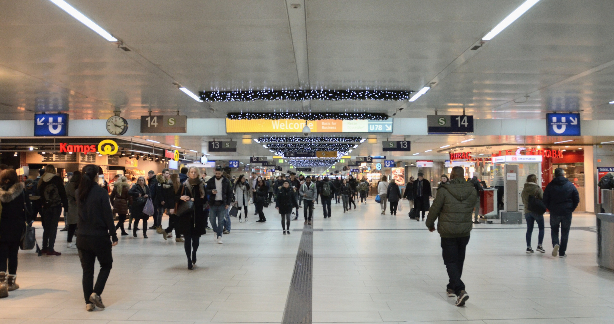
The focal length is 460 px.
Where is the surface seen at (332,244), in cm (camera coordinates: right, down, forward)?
(55, 177, 980)

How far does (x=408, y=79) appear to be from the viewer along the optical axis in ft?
31.1

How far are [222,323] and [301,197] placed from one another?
2023cm

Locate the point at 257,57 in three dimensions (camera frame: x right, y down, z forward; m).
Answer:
(-0.85, -1.79, 7.86)

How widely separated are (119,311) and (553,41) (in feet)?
22.8

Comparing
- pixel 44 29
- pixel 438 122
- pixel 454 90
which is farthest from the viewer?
pixel 438 122

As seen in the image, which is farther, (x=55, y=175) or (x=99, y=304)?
(x=55, y=175)

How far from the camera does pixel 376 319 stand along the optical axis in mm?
4605

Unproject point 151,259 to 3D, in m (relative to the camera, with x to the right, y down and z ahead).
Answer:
(-2.70, 1.69, 7.94)

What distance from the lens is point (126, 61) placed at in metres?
8.15

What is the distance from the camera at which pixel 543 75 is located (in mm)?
9164

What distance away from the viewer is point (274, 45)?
7137mm

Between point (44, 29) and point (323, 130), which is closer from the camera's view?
point (44, 29)

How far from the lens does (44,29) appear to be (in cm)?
634

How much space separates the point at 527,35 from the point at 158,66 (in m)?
6.21

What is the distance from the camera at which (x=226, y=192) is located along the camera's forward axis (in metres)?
10.1

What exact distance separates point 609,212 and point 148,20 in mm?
8186

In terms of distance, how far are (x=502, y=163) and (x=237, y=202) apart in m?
9.63

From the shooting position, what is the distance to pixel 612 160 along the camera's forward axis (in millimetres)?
19781

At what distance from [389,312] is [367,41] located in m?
4.02

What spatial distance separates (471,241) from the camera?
10.3 metres

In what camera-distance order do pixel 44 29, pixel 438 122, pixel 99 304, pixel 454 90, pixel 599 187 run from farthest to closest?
pixel 599 187
pixel 438 122
pixel 454 90
pixel 44 29
pixel 99 304

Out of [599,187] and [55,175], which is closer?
[55,175]
